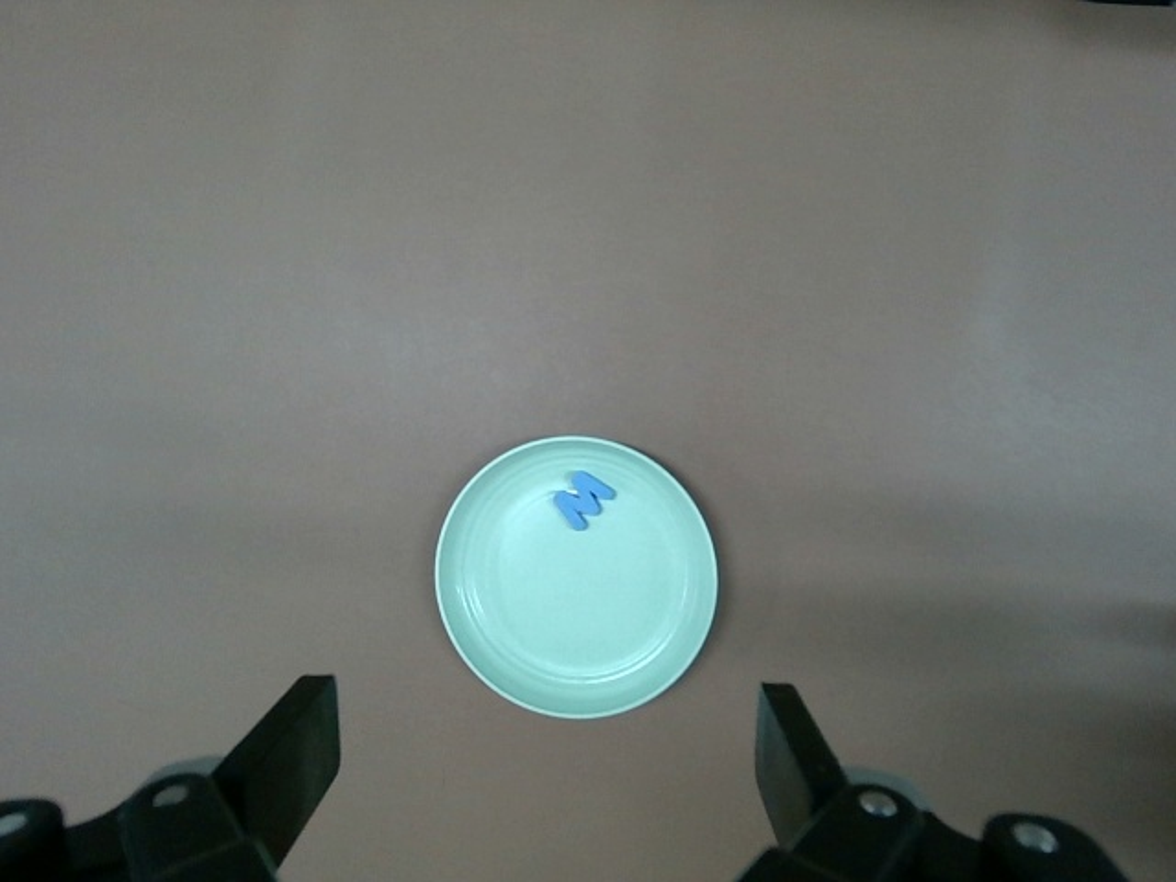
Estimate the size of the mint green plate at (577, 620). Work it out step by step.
Physical size ≈ 19.8 cm
Edges: (576, 438), (576, 717)
Size in the image = 717 - 438 = 279 px
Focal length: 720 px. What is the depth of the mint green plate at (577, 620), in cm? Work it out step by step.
Depth = focal length * physical size / size in the image = 720 * 19.8 / 279 = 51.1 cm
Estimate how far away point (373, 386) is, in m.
0.536
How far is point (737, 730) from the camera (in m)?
0.513
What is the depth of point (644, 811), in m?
0.523
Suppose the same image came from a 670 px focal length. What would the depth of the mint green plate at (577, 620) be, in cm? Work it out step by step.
Depth = focal length * physical size / size in the image = 670 * 19.8 / 279 = 47.5 cm
